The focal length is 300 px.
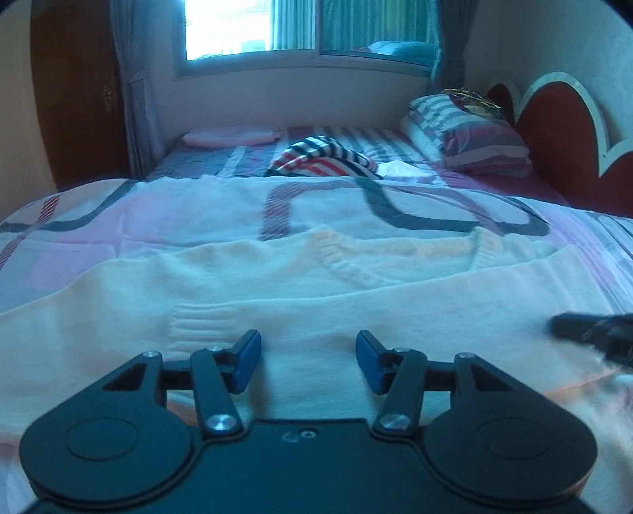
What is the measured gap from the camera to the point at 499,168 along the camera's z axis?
3.650ft

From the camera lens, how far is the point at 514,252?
24.7 centimetres

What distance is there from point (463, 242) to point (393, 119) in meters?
1.734

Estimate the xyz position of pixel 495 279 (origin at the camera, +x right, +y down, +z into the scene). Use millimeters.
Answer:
(157, 10, 214)

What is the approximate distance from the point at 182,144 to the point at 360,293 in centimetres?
160.6

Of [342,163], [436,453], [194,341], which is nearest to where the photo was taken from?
[436,453]

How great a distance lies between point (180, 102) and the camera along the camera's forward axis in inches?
58.33

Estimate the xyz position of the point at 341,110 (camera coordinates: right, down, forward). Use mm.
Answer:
(195, -972, 1627)

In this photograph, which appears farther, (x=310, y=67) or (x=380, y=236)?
(x=310, y=67)

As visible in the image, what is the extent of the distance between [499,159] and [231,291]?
4.507 feet

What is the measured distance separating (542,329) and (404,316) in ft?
0.394

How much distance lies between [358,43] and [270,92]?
101.7cm

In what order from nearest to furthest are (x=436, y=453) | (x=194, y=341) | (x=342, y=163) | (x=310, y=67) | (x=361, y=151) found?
1. (x=436, y=453)
2. (x=194, y=341)
3. (x=342, y=163)
4. (x=361, y=151)
5. (x=310, y=67)

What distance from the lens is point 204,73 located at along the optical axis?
1.431 m

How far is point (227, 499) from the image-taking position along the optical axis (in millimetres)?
38

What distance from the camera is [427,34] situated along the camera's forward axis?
171.1 cm

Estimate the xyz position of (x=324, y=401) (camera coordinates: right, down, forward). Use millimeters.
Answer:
(7, 68, 138)

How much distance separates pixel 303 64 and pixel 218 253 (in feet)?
5.632

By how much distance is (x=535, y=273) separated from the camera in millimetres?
220

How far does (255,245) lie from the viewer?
242 mm

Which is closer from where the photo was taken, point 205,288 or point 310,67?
point 205,288

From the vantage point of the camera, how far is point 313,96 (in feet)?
5.148

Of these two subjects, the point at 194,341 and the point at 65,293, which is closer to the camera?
the point at 194,341
